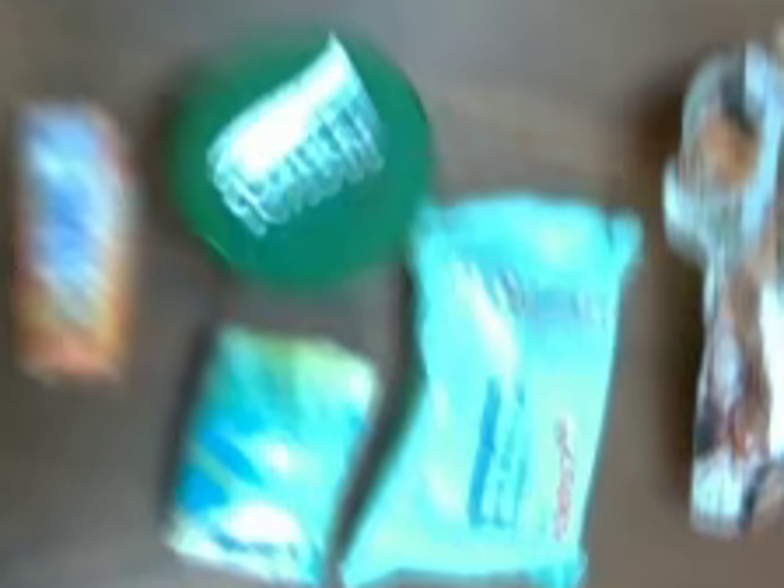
<question>Compared with 100 millimeters, is the green round cap located at (306, 134) wider?</question>
<answer>No.</answer>
<question>To be placed on the pale teal soft plastic packet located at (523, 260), does the green round cap located at (306, 134) have to go down or up in the frame?</question>
<answer>Down.</answer>
<question>Seen in the photo, is the green round cap located at (306, 134) positioned left or right of the pale teal soft plastic packet?</question>
<answer>Left.</answer>
